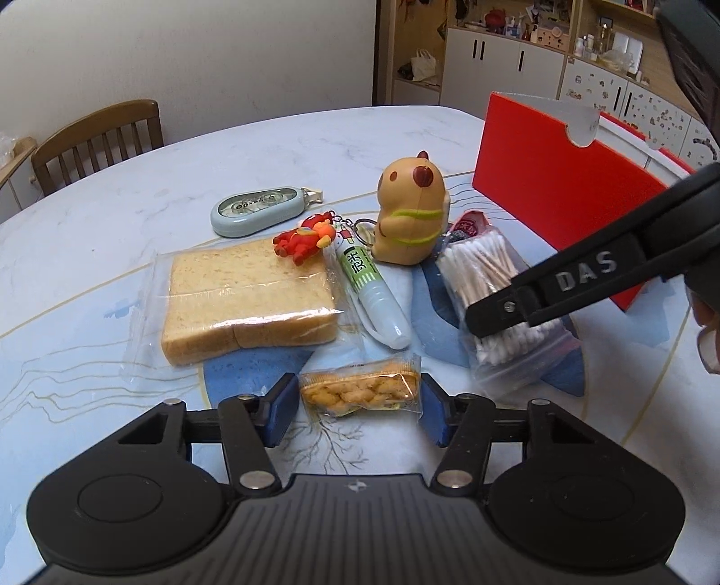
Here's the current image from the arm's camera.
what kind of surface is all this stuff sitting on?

a white table with a blue and gold pattern

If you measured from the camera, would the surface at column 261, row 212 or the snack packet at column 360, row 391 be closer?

Looking at the surface at column 261, row 212 and the snack packet at column 360, row 391, what sits nearer the lens is the snack packet at column 360, row 391.

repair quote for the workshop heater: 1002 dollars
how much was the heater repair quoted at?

1002 dollars

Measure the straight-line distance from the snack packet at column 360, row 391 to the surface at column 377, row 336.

The distance separating the snack packet at column 360, row 391 and the surface at column 377, row 336 is roughly 0.047m.

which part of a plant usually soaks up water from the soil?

the roots

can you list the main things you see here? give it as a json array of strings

["packet of golden-brown snacks", "wrapped slice of bread", "bag of cotton swabs", "tan animal-shaped toy", "small red figure", "white and green tube", "grey oval object", "red box", "wooden chair", "table", "white cabinets"]

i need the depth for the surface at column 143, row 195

Relative to the camera, the surface at column 143, row 195 sits at a depth of 0.309m.

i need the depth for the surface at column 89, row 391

Along the camera's viewing axis, the surface at column 89, row 391 is 0.151m out.

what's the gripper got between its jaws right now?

a small clear packet of golden-brown snacks

